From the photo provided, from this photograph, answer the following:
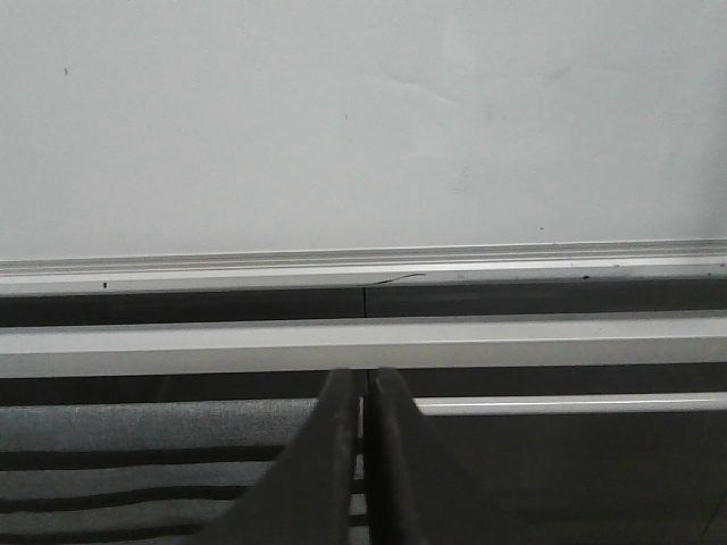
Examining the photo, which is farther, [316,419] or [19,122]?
[19,122]

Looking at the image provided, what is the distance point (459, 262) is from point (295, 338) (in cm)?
9.0

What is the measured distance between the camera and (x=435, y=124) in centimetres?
22.0

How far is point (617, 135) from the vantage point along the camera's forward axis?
0.728 ft

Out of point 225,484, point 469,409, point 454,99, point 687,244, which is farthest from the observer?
point 225,484

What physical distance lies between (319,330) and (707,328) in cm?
19.2

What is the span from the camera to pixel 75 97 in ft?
0.708

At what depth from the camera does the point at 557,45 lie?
20.3 centimetres

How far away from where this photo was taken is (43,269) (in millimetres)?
263

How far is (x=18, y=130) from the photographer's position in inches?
8.79

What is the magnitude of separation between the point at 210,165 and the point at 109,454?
0.684 ft

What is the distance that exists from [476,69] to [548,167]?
52mm

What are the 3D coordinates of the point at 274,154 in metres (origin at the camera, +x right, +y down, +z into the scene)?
(-0.037, -0.038, 0.229)

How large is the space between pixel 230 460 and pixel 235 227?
16.6 cm

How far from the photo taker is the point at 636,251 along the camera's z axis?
0.252m

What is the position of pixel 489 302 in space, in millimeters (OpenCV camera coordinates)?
(61, 27, 273)

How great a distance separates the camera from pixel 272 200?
241 mm

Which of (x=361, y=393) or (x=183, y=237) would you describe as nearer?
(x=361, y=393)

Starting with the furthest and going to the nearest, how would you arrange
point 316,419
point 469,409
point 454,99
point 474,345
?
point 469,409 → point 474,345 → point 454,99 → point 316,419

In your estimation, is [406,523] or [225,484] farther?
[225,484]

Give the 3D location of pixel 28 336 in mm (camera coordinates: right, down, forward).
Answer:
(-167, 45, 280)

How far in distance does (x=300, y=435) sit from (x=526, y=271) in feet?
0.603

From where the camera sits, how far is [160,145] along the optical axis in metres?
0.227
